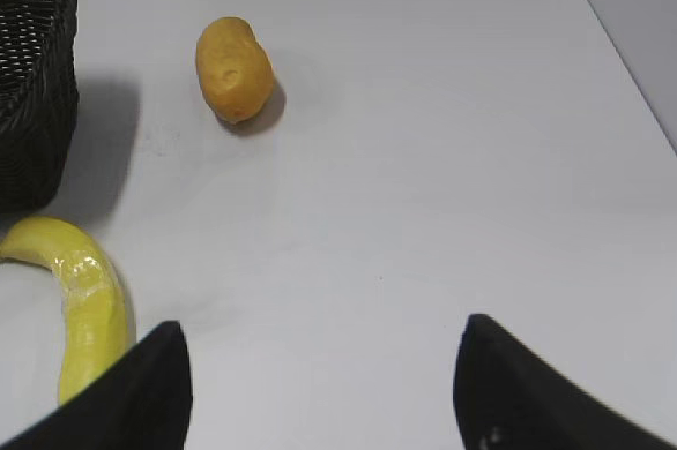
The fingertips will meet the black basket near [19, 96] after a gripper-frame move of 19.7 cm left, 0.8 cm up and 29.2 cm forward.
